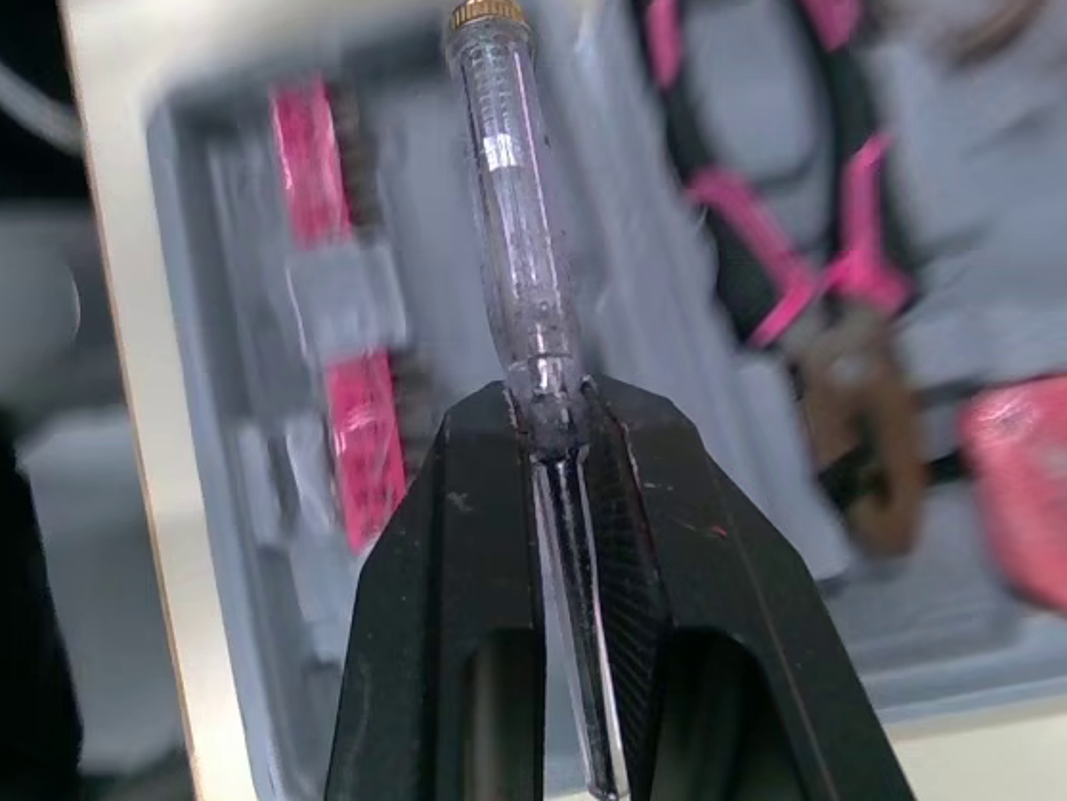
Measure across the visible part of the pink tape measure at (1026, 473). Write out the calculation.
Real size ≈ 4.8 cm
Edge pixels: (1026, 381), (1026, 593)
Size in pixels = 593 - 381 = 212 px
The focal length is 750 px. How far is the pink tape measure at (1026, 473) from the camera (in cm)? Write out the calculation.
Depth = focal length × real size / size in pixels = 750 × 4.8 / 212 = 17.0 cm
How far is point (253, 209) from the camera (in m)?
0.212
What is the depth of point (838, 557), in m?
0.171
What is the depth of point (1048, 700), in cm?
17.1
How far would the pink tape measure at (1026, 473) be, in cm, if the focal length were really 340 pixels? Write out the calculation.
Depth = focal length × real size / size in pixels = 340 × 4.8 / 212 = 7.7 cm
